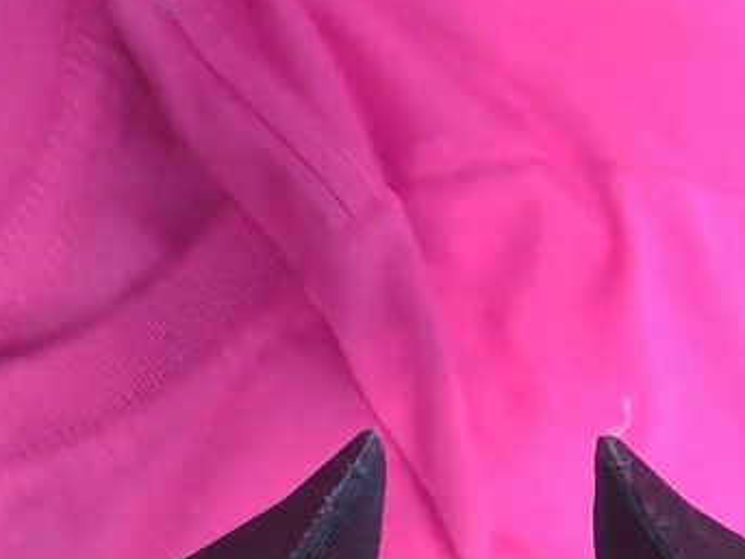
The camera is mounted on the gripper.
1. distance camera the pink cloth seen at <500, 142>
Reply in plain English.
7.6 inches or so.
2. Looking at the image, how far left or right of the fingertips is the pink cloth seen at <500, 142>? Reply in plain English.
0.1 inches right, approximately.
